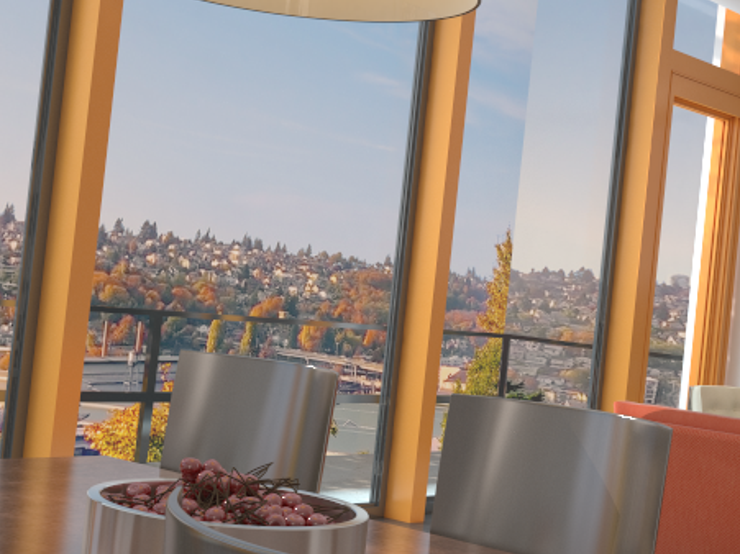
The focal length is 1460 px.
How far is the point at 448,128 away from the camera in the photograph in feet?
23.6

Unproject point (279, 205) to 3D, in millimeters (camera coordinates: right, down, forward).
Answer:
(-408, -324, 6592)

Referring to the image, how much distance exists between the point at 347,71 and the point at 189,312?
145 cm

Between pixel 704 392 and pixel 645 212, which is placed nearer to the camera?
pixel 704 392

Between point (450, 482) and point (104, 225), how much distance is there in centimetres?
338

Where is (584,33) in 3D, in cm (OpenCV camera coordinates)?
(125, -141, 838)

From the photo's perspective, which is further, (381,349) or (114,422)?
(381,349)

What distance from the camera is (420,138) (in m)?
7.27

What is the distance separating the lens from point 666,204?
9.07 metres

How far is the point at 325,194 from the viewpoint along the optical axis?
6822mm

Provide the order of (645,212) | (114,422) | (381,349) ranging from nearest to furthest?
1. (114,422)
2. (381,349)
3. (645,212)

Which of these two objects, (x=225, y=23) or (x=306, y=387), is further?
(x=225, y=23)

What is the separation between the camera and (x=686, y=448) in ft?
15.2

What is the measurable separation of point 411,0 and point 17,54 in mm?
3380

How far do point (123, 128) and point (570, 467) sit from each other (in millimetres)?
3584

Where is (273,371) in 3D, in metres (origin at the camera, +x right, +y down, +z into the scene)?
(-0.21, 0.21, 3.24)

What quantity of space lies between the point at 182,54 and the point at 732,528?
3.00 m

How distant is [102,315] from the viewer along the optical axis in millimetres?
5878

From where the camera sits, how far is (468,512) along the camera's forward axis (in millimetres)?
2753

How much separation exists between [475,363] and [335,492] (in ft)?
3.99

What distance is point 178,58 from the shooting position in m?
6.07

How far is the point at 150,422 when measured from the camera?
611 cm

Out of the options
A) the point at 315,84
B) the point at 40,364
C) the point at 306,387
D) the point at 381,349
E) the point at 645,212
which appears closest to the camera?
the point at 306,387
